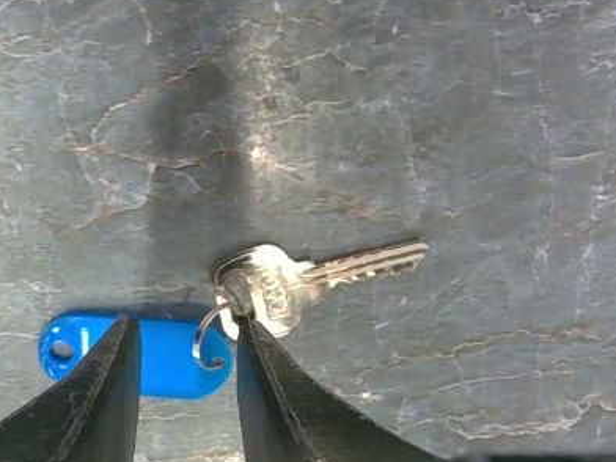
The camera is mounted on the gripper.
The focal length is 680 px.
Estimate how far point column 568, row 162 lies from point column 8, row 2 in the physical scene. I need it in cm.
13.3 centimeters

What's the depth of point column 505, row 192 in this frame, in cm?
17.3 centimeters

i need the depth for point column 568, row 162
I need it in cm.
17.4 centimeters

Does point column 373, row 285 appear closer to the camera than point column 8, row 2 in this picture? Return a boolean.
false

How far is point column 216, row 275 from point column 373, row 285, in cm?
4.0 centimeters

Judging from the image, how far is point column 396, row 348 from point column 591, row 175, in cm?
6.3 centimeters

